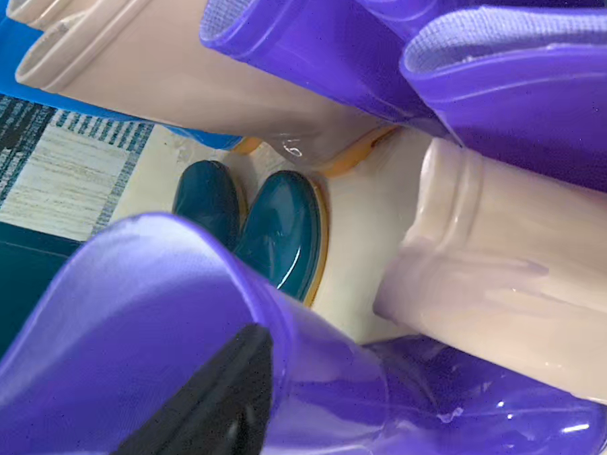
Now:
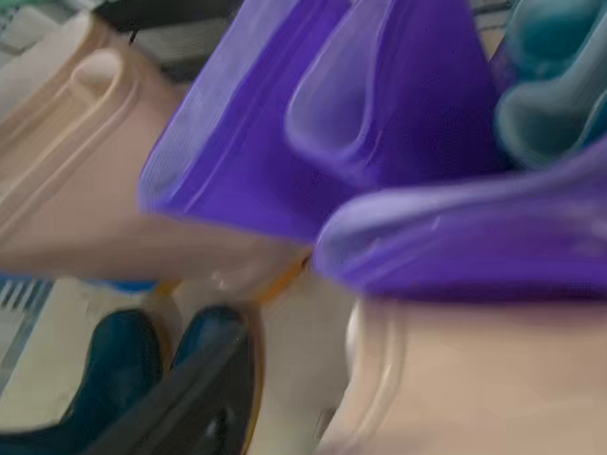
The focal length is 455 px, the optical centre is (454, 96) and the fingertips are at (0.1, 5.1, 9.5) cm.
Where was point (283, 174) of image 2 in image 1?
[350, 32]
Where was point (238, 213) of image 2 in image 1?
[302, 67]
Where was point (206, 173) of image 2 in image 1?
[272, 17]
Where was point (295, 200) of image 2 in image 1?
[366, 66]
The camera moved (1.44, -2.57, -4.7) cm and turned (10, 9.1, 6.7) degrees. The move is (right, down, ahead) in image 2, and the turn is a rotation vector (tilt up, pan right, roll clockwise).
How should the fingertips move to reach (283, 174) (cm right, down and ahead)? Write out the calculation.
Same point in image 1: (350, 32)
Lens distortion: small, but non-square pixels can throw off triangulation
Estimated depth ~ 28.2 cm
Right of the camera ~ -10.6 cm
Down from the camera ~ 4.5 cm
Offset = (right, down, depth) - fingertips = (-10.6, 4.5, 28.2) - (0.1, 5.1, 9.5) = (-10.7, -0.6, 18.7) cm
Is that point where the fingertips would close? no
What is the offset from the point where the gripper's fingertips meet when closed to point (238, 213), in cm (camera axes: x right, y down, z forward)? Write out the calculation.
Same point in image 1: (302, 67)
Lens distortion: small, but non-square pixels can throw off triangulation
Estimated depth ~ 27.0 cm
Right of the camera ~ -12.9 cm
Down from the camera ~ 6.4 cm
Offset = (right, down, depth) - fingertips = (-12.9, 6.4, 27.0) - (0.1, 5.1, 9.5) = (-13.0, 1.3, 17.5) cm
Is that point where the fingertips would close? no
